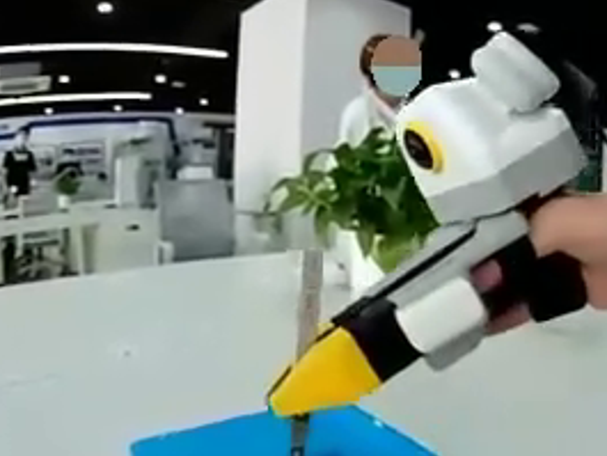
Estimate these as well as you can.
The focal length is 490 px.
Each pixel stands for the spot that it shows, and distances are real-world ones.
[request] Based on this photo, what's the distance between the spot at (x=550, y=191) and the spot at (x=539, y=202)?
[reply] 9 millimetres.
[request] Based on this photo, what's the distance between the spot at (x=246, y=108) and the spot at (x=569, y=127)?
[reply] 3542 millimetres.
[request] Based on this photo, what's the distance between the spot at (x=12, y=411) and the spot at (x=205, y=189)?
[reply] 2578 millimetres.
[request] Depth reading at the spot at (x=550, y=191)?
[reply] 195 millimetres.
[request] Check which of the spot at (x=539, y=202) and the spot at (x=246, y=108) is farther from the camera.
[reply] The spot at (x=246, y=108).
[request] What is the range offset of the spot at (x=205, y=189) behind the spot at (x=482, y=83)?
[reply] 2725 millimetres.
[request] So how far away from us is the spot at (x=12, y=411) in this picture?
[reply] 405 millimetres.
